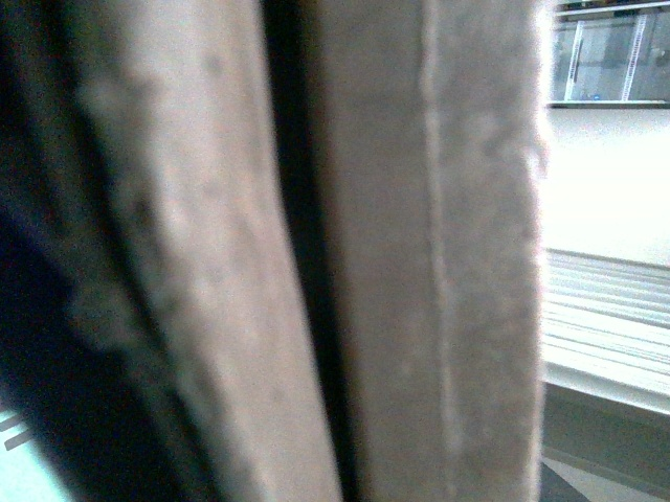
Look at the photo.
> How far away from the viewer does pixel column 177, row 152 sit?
2.4 in
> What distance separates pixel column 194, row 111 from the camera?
2.4 in
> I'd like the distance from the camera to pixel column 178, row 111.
2.4 in
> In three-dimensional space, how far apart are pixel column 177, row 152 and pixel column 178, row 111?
0.2 in
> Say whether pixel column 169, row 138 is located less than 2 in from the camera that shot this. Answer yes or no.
no
